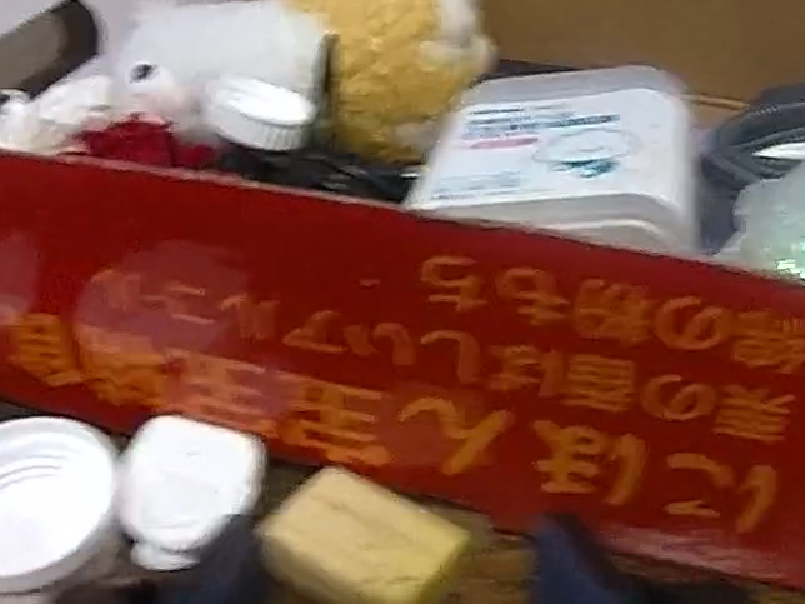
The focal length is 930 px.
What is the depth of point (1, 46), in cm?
26.6
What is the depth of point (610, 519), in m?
0.163
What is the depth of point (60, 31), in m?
0.290
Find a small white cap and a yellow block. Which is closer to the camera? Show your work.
Small white cap: pixel (258, 114), depth ≈ 24.6 cm
Yellow block: pixel (348, 544), depth ≈ 16.0 cm
Depths: 16.0 < 24.6
Closer: yellow block
